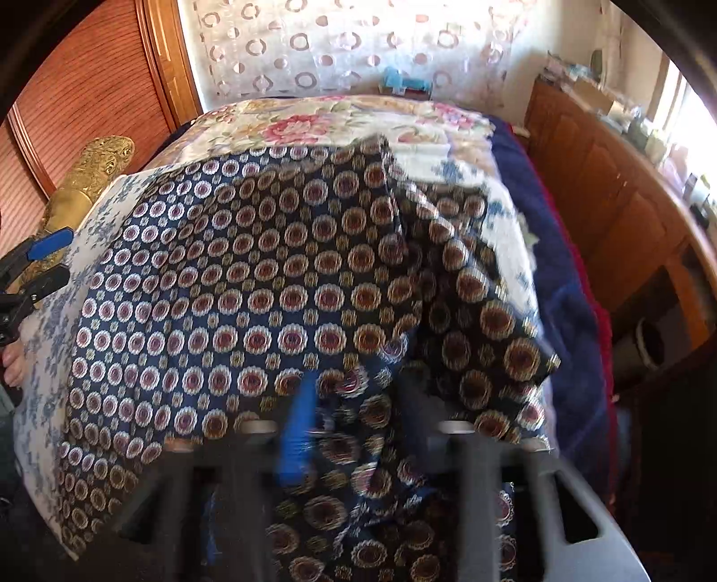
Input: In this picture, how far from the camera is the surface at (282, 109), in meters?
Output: 1.036 m
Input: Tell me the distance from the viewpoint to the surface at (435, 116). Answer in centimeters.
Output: 98.8 cm
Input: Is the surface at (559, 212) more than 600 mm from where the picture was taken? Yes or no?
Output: yes
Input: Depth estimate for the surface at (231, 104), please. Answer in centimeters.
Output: 106.1 cm
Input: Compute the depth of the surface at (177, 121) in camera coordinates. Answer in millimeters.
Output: 935 mm
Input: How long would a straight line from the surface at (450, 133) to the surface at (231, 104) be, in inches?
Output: 41.4 in
